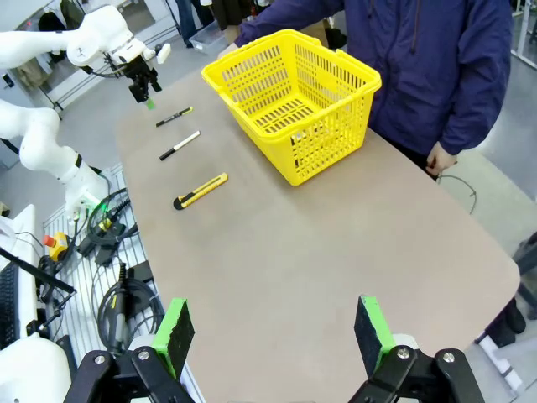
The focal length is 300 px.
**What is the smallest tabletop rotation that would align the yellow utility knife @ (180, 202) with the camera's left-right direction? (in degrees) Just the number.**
25

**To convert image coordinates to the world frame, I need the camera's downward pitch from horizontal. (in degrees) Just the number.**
53

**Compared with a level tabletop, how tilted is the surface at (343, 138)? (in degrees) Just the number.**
81

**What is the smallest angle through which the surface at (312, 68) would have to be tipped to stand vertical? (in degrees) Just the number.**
8

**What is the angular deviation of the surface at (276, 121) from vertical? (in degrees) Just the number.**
88

